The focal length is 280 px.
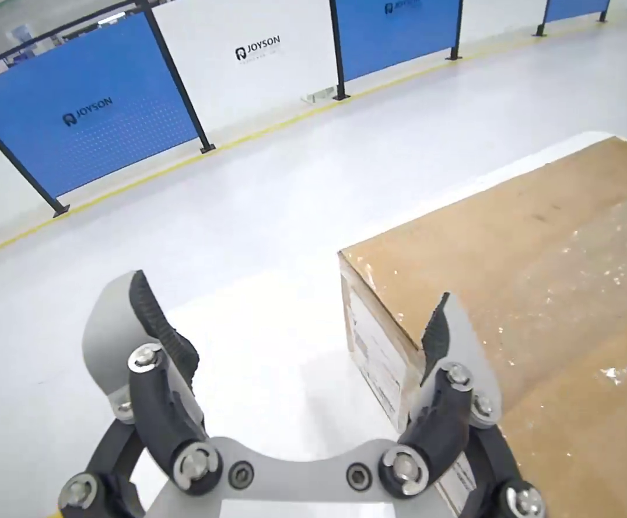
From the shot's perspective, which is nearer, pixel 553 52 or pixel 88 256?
pixel 88 256

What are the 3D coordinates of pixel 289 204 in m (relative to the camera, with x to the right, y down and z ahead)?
(-0.154, -0.338, 1.776)

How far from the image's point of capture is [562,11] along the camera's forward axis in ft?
10.938

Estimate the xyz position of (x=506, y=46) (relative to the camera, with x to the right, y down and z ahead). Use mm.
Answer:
(2287, -2519, 3385)

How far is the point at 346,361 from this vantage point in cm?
31.2

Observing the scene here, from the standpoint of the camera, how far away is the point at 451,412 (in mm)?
76

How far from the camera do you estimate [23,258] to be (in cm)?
189.0

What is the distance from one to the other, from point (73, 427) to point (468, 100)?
337.1cm

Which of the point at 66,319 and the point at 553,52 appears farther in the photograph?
the point at 553,52

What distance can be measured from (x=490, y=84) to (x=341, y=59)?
4.516 feet

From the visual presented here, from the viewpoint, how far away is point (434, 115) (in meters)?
2.342

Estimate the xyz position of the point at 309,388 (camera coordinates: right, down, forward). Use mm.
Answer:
(-4, 140, 295)

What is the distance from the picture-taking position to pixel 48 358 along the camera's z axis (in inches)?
47.52

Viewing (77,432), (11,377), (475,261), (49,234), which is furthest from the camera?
(49,234)

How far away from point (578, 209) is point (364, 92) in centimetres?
325.3

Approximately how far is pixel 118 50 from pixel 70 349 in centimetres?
214.5

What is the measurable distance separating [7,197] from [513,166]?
3394mm

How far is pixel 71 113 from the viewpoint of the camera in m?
2.059

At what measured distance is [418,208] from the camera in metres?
0.487

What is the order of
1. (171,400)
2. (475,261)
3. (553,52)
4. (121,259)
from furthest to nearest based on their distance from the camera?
1. (553,52)
2. (121,259)
3. (475,261)
4. (171,400)

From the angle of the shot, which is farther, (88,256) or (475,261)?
(88,256)

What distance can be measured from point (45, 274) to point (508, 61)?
460.5 centimetres

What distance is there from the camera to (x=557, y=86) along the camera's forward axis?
242.8 centimetres
